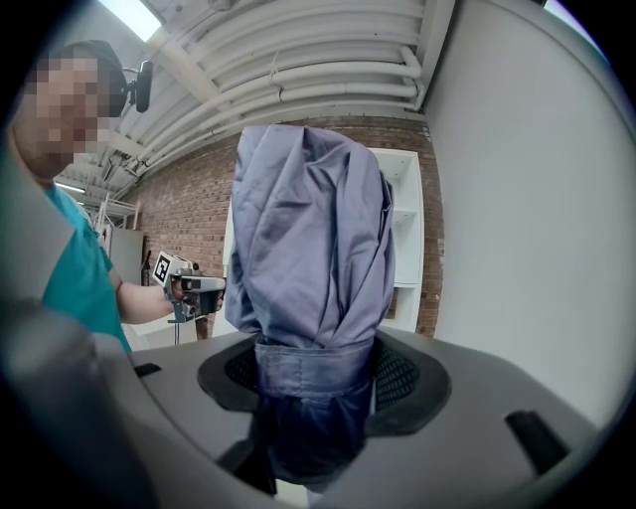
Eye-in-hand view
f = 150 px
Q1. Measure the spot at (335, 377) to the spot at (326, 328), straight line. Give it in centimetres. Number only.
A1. 3.2

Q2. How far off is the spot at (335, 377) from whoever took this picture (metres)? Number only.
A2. 0.073

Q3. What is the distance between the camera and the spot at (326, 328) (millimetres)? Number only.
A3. 76

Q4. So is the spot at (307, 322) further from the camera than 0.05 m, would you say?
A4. yes

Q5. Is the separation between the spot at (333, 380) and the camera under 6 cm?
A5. no

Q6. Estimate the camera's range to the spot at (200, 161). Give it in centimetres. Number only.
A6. 128.0

